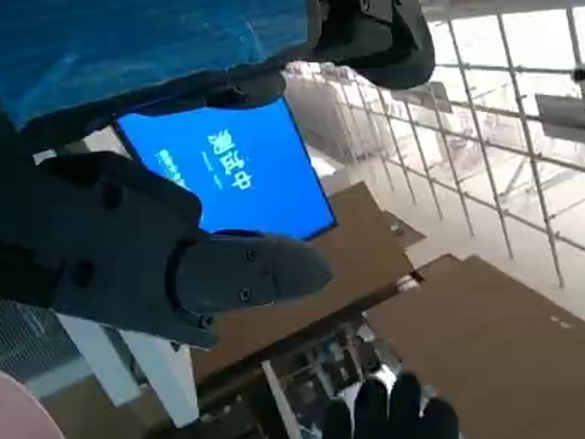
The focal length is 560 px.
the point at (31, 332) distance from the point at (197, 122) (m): 0.549
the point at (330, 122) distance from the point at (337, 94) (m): 0.319
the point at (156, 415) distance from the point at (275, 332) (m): 0.744
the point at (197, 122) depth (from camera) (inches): 44.8
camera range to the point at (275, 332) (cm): 312.0
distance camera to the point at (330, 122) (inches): 241.9
